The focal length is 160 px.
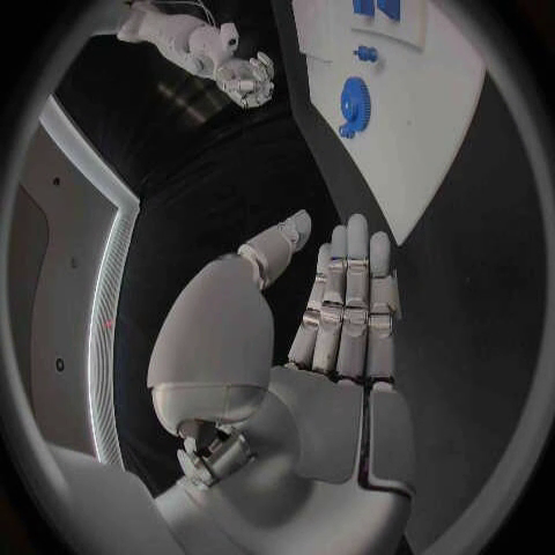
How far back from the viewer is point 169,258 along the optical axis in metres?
1.026

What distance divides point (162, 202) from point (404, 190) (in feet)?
6.040

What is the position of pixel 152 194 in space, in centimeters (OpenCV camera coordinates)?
(-151.0, -79.2, 140.2)

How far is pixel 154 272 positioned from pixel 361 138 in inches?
55.91

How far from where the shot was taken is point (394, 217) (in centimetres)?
16.4

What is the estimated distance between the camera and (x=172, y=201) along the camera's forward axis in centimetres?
122.8

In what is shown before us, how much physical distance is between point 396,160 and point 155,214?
1.835m

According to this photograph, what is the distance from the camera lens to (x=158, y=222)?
3.917 feet

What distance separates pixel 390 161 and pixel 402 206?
0.149ft

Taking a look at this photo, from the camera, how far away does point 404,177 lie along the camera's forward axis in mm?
124

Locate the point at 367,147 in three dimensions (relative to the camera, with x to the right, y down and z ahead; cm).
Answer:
(12.6, -15.1, 17.6)

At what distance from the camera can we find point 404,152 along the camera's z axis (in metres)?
0.110

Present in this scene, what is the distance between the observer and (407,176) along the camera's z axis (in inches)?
4.67

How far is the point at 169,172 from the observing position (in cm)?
139.0

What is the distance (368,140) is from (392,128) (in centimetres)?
6.1

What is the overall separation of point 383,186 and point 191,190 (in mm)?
1475

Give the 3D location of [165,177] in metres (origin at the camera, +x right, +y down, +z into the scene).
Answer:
(-1.328, -0.944, 1.413)

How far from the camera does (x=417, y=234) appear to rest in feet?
0.435
